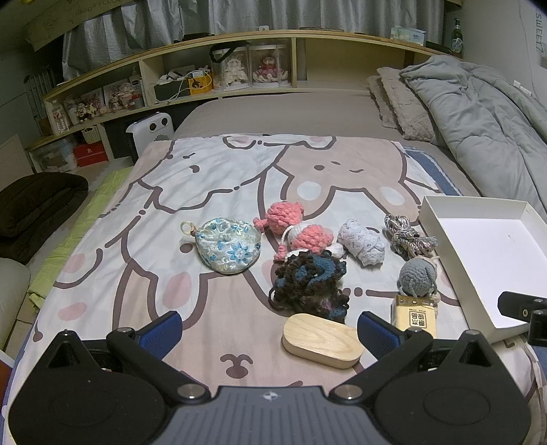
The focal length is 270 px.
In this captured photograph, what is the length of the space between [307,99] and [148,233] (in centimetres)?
87.6

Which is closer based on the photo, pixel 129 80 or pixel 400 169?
pixel 400 169

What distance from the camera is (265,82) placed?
1.136 meters

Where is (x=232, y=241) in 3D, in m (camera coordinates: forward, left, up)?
(0.362, 0.056, -0.026)

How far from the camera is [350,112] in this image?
0.930 meters

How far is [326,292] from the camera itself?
11.48 inches

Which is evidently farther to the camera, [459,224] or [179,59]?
[179,59]

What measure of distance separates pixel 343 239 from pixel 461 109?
66.5cm

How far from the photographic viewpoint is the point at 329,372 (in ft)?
0.795

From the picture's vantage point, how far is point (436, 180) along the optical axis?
53.5 centimetres

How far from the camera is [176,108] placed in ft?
3.766

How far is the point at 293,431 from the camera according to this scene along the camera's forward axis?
43mm

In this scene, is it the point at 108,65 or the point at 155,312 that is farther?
the point at 108,65

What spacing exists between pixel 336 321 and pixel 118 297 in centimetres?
28.3

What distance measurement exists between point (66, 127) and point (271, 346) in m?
1.688

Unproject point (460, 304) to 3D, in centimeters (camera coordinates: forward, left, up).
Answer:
(29.4, -26.4, -10.6)

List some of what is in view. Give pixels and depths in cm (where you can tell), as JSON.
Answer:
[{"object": "dark cushion", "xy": [31, 201]}, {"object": "grey crochet ball", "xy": [417, 276], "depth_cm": 30.1}, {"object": "floral pouch", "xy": [229, 249], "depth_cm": 35.5}, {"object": "wooden shelf", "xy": [240, 92], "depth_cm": 111.3}, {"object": "pink crochet toy", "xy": [299, 228], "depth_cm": 36.3}, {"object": "braided cord", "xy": [406, 235]}]

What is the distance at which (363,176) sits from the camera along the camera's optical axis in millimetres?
554
